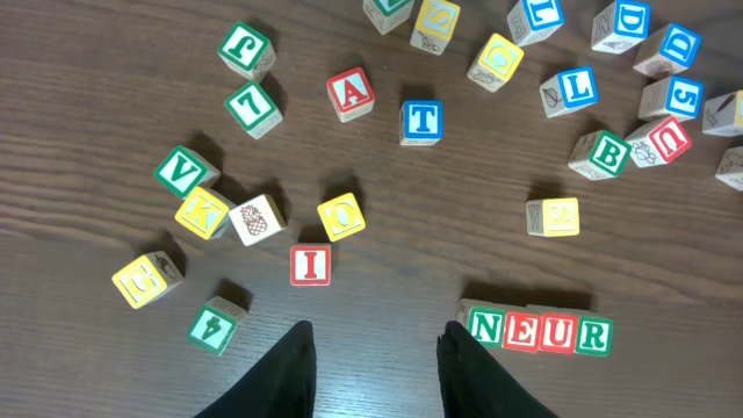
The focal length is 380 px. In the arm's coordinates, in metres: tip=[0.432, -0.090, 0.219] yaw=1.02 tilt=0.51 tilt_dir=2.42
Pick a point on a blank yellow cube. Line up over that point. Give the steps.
Blank yellow cube: pixel (148, 278)
Going straight down, the gripper lands at: (346, 260)
Gap right in the picture: about -0.148 m
Gap up in the picture: about -0.012 m
Picture right, in the arm's axes = (cos(yaw), sin(yaw)) = (cos(1.02), sin(1.02)) = (0.523, 0.852)
Picture up, in the arm's axes = (-sin(yaw), cos(yaw)) = (-0.852, 0.523)
Move = gap right * picture right + gap up * picture up = -0.148 * (0.523, 0.852) + (-0.012) * (-0.852, 0.523) = (-0.067, -0.132) m
Goal = tip + move = (0.432, -0.090) + (-0.067, -0.132) = (0.365, -0.222) m
Length of the move = sqrt((-0.067)^2 + (-0.132)^2) = 0.148 m
Already lined up (within 0.02 m)? 0.148 >= 0.02, so no
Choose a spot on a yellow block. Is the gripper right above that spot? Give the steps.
Yellow block: pixel (341, 216)
Going straight down, the gripper lands at: (346, 260)
Gap right in the picture: about -0.005 m
Gap up in the picture: about 0.037 m
Picture right, in the arm's axes = (cos(yaw), sin(yaw)) = (cos(1.02), sin(1.02)) = (0.523, 0.852)
Picture up, in the arm's axes = (-sin(yaw), cos(yaw)) = (-0.852, 0.523)
Move = gap right * picture right + gap up * picture up = -0.005 * (0.523, 0.852) + 0.037 * (-0.852, 0.523) = (-0.034, 0.015) m
Goal = tip + move = (0.432, -0.090) + (-0.034, 0.015) = (0.398, -0.075) m
Length of the move = sqrt((-0.034)^2 + 0.015^2) = 0.037 m
Lined up (within 0.02 m)? 0.037 >= 0.02, so no
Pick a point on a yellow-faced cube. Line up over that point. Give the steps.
Yellow-faced cube: pixel (553, 215)
Going straight down, the gripper lands at: (346, 260)
Gap right in the picture: about 0.164 m
Gap up in the picture: about 0.040 m
Picture right, in the arm's axes = (cos(yaw), sin(yaw)) = (cos(1.02), sin(1.02)) = (0.523, 0.852)
Picture up, in the arm's axes = (-sin(yaw), cos(yaw)) = (-0.852, 0.523)
Move = gap right * picture right + gap up * picture up = 0.164 * (0.523, 0.852) + 0.040 * (-0.852, 0.523) = (0.052, 0.161) m
Goal = tip + move = (0.432, -0.090) + (0.052, 0.161) = (0.484, 0.071) m
Length of the move = sqrt(0.052^2 + 0.161^2) = 0.169 m
Already lined up (within 0.02 m)? 0.169 >= 0.02, so no
